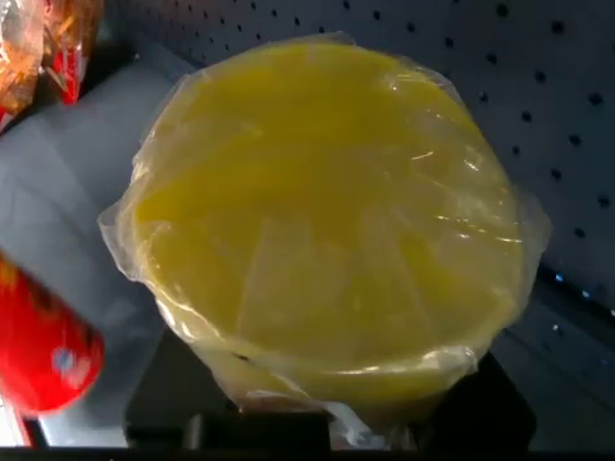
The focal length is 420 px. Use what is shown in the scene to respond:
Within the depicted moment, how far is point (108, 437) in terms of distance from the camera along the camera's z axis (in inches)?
10.80

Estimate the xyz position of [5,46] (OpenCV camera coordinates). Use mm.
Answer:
(-361, -221, 464)

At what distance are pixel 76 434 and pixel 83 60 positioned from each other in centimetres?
46.7

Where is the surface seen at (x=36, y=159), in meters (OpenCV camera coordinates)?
(-0.316, -0.083, 0.457)

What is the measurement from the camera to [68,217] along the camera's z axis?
1.310 feet

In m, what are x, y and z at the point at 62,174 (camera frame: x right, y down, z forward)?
(-0.273, -0.062, 0.440)

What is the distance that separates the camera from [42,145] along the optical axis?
474 mm

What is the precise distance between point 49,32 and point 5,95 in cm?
9.6

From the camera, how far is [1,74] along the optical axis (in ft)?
1.556

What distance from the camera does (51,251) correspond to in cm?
37.4

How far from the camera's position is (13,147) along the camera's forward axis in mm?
473

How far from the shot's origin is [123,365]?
1.011 feet

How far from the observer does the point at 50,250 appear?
374mm

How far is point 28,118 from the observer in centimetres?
50.8
